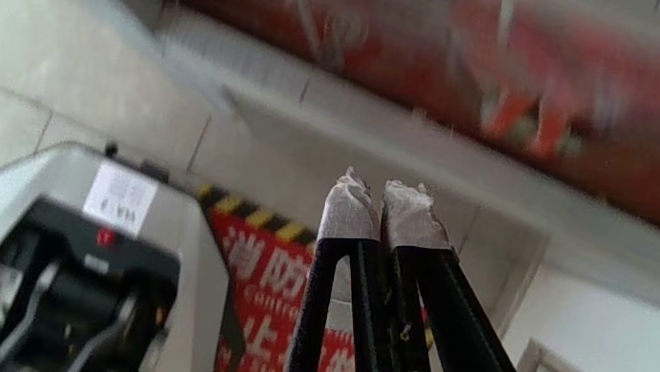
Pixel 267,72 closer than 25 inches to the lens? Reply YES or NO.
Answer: YES
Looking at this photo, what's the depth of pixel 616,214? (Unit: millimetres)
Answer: 373
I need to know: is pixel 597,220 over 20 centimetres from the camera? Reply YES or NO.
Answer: YES
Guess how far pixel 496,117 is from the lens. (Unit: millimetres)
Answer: 360
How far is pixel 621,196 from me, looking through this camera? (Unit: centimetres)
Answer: 37.4
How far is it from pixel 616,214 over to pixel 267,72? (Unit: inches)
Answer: 8.8
